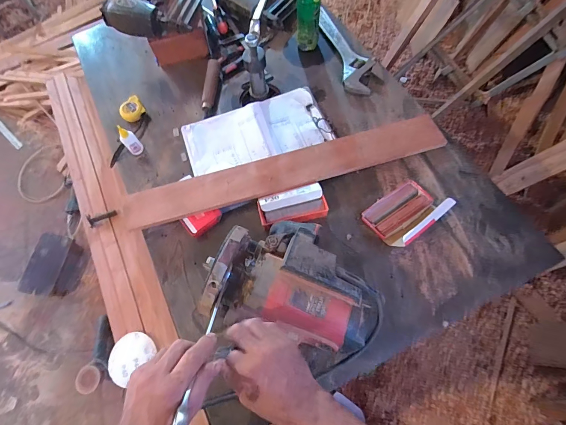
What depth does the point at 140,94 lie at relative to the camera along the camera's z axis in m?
0.82

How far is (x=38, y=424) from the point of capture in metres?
1.21

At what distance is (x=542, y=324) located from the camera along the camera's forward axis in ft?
4.17

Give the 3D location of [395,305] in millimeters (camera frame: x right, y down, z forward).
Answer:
(198, 166, 593)

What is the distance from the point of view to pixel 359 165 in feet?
2.20

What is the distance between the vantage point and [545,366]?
1.23 meters

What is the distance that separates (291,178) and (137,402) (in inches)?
18.29

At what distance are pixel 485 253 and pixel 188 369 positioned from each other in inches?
21.50

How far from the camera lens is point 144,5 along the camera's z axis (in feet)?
2.39

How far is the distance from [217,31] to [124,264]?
650mm

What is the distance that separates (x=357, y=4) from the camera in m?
1.82

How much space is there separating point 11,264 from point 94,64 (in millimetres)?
1204

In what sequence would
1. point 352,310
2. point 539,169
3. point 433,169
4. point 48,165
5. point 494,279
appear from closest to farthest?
point 352,310, point 494,279, point 433,169, point 539,169, point 48,165

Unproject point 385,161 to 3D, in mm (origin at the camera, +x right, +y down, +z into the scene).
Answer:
(210, -105, 690)

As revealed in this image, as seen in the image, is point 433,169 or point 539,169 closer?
point 433,169

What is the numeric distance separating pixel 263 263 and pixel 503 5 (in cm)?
130.3

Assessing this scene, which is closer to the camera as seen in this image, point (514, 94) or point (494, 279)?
point (494, 279)

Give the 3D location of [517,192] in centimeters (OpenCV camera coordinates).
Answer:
(87.1, -7.6, 129.4)

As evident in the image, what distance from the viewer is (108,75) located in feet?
2.80

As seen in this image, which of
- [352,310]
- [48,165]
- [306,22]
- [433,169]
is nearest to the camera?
[352,310]

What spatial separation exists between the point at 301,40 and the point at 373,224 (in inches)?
19.49

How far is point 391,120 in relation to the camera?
28.94 inches

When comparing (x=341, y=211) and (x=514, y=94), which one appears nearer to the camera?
(x=341, y=211)
